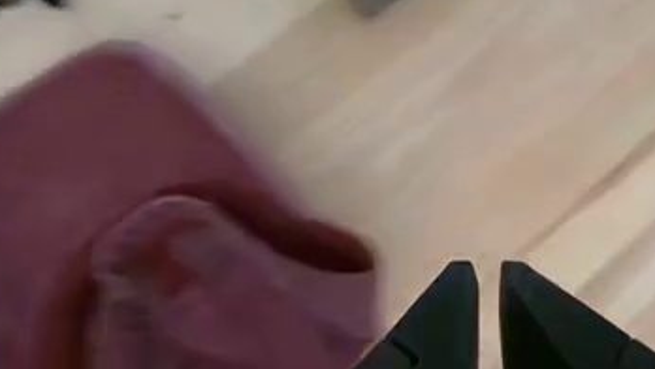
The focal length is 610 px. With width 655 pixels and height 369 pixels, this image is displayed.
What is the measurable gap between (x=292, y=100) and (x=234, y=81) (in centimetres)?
3.2

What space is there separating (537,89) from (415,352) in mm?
317

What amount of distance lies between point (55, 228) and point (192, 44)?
0.111m

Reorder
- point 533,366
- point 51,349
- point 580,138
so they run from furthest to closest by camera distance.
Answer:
point 580,138 > point 51,349 > point 533,366

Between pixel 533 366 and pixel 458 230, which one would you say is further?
pixel 458 230

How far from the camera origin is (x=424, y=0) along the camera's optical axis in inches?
13.37

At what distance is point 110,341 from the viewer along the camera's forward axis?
311 mm

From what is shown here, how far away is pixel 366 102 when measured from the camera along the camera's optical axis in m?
0.343

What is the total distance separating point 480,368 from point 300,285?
14.1 centimetres

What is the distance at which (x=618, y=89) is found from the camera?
36.0cm

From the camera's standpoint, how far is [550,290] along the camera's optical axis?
0.288 feet

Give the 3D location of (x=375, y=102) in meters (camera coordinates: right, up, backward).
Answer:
(0.028, 0.046, -0.344)

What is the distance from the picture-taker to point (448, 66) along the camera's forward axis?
1.136 feet

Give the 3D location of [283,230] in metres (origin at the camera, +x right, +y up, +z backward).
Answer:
(-0.022, -0.024, -0.330)

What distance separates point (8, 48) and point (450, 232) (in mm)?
247

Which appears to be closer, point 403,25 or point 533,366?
point 533,366

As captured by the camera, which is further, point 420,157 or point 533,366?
point 420,157

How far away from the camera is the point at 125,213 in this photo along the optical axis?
0.313 metres

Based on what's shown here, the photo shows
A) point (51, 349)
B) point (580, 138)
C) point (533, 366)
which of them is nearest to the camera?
point (533, 366)

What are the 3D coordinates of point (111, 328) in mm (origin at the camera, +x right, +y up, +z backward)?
(-101, -69, -311)

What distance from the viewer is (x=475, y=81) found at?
1.146ft

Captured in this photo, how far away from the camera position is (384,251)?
357mm

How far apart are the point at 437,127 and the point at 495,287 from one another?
4.21 inches
